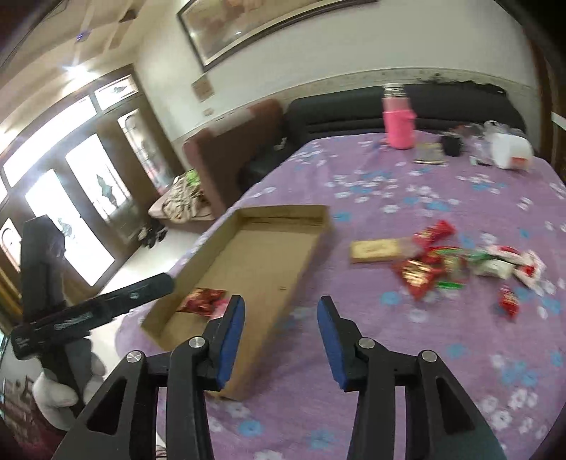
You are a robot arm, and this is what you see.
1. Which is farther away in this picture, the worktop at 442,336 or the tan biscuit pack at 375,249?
the tan biscuit pack
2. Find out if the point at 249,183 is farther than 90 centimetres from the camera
yes
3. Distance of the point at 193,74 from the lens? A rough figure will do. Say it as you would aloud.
one hundred eighty centimetres
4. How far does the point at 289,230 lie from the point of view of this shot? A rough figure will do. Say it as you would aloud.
thirty-eight centimetres
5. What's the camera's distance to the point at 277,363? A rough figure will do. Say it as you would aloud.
twenty-two centimetres
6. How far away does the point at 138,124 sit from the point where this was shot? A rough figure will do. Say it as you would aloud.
two hundred thirty-two centimetres
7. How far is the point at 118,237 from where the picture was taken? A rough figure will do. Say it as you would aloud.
two hundred forty centimetres
